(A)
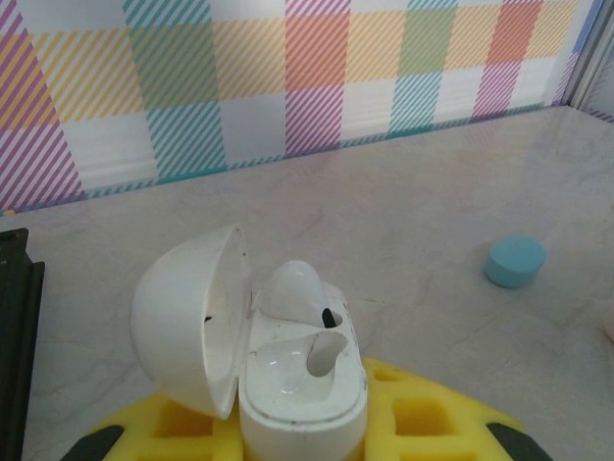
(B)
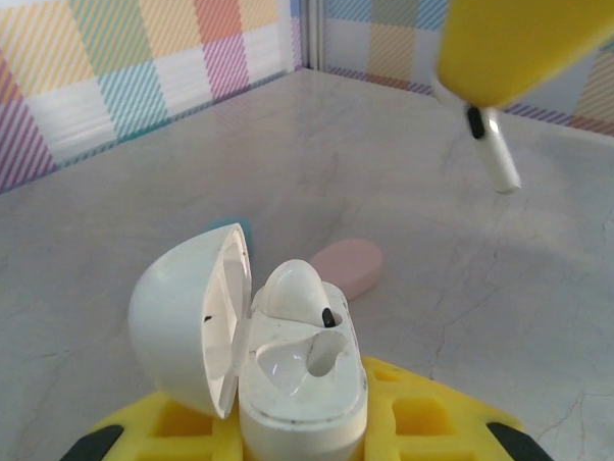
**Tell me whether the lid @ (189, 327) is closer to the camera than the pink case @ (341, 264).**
Yep

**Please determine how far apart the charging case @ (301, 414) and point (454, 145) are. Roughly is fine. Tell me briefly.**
They're about 19 inches apart.

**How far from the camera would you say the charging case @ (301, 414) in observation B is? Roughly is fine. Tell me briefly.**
About 2 inches.

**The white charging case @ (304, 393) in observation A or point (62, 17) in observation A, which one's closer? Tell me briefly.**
The white charging case @ (304, 393) in observation A.

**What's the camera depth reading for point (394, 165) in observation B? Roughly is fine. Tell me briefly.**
That's 18 inches.

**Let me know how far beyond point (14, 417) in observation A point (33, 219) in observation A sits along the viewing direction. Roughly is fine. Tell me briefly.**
By about 7 inches.

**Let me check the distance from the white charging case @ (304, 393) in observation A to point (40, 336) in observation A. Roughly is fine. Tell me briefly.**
~13 inches

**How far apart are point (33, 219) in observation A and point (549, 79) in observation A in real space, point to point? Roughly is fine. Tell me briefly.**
Looks like 33 inches.

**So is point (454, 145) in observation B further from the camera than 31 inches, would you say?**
Nope

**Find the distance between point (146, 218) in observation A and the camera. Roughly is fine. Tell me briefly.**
The camera is 17 inches from point (146, 218) in observation A.

